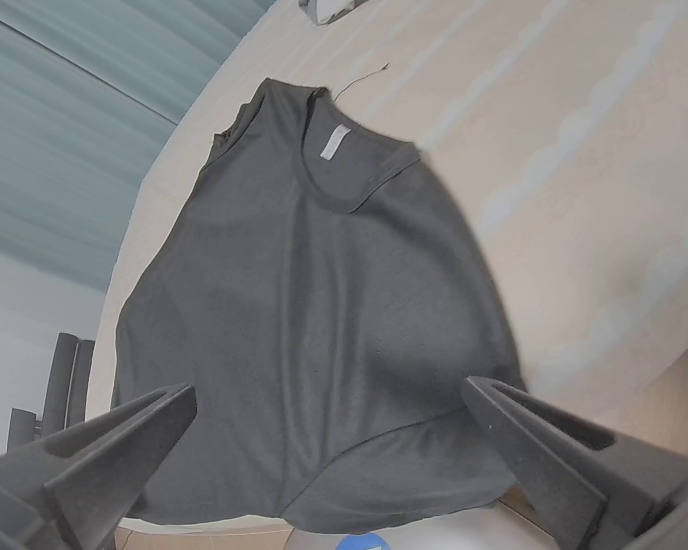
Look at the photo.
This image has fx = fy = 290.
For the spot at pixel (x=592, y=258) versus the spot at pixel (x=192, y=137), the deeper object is the spot at pixel (x=192, y=137).
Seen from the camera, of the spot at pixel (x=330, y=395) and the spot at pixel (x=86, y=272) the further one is the spot at pixel (x=86, y=272).
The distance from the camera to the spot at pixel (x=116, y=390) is 41.4 cm.
